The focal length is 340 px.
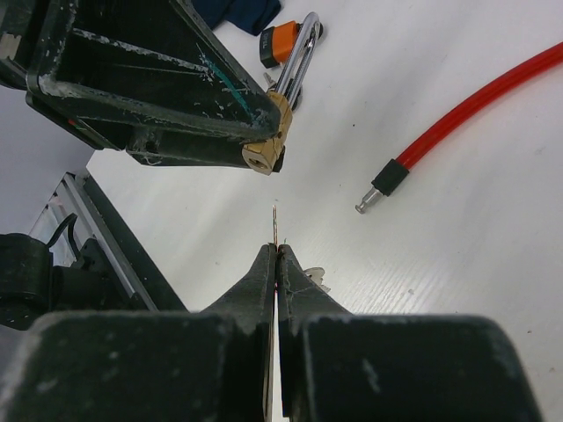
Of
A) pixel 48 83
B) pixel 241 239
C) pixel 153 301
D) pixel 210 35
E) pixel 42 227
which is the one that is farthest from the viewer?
pixel 42 227

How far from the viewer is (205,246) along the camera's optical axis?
1.220 ft

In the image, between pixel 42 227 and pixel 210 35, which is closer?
pixel 210 35

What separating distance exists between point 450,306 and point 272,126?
0.178 metres

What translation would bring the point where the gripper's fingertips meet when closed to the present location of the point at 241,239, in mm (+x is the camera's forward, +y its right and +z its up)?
(197, -38, -11)

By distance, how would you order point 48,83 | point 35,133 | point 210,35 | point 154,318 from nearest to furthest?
1. point 154,318
2. point 48,83
3. point 210,35
4. point 35,133

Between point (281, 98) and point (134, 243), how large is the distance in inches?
15.20

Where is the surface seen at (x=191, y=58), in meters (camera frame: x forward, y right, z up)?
(0.133, -0.035, 0.060)

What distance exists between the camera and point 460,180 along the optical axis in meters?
0.245

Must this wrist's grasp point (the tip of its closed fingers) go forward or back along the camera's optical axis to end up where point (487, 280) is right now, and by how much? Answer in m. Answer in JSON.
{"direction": "forward", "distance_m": 0.068}

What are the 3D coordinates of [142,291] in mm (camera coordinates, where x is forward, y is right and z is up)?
(411, -167, -95)

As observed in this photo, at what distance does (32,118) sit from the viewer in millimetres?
564

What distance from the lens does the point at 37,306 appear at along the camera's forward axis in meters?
0.341

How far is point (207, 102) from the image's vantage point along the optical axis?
5.08 inches

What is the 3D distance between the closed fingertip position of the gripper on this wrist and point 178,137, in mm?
69

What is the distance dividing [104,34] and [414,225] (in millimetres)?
222

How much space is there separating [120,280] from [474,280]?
0.389 m

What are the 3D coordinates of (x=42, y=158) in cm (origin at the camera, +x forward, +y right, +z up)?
(60.6, -42.5, 9.5)

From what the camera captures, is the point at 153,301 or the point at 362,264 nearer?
the point at 362,264

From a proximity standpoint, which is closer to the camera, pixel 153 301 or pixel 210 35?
pixel 210 35

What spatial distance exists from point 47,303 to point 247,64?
0.350 metres

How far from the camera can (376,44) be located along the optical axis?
32.4 cm

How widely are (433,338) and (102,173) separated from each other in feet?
2.014

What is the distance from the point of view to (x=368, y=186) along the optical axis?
28.5cm

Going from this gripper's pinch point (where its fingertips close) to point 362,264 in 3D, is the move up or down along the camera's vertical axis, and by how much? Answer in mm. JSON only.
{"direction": "down", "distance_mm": 24}

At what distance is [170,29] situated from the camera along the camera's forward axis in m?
0.135

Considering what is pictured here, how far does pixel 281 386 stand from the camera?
6.2 cm
